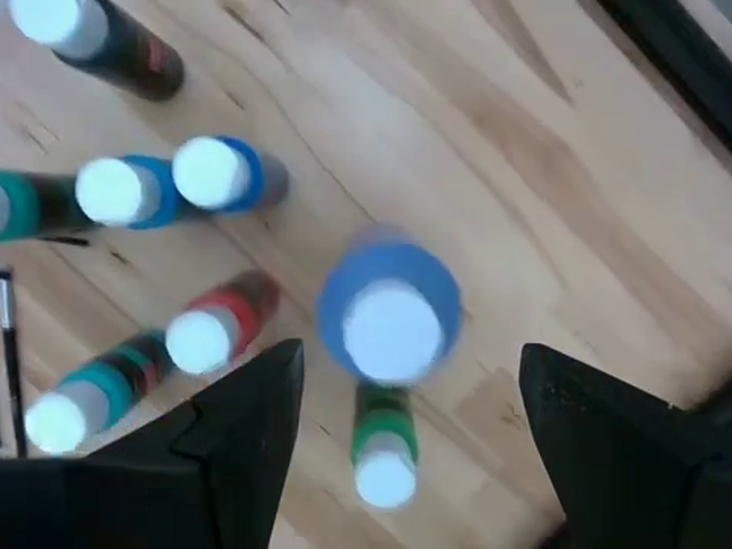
**Question:** Check whether the distance from the camera to the tall blue bottle located at (386, 314) exceeds 7.8 centimetres.
**Answer:** yes

**Question:** What is the direct line distance between pixel (148, 176) and the tall blue bottle located at (386, 314)? No need to be exact. Spell it out.
**Answer:** thirteen centimetres

**Question:** pixel (514, 324) further than 13 centimetres from cam
**Answer:** yes

**Question:** Can you measure pixel (55, 195) to pixel (639, 359)? No need to be exact. Spell it out.
**Answer:** thirty-five centimetres

**Question:** Pixel (55, 195) vs pixel (543, 125): is the first one nearer the camera?
**Answer:** yes

**Question:** camera to pixel (397, 156) distance pls
No need to be exact. Spell it out.
**Answer:** twenty-nine centimetres

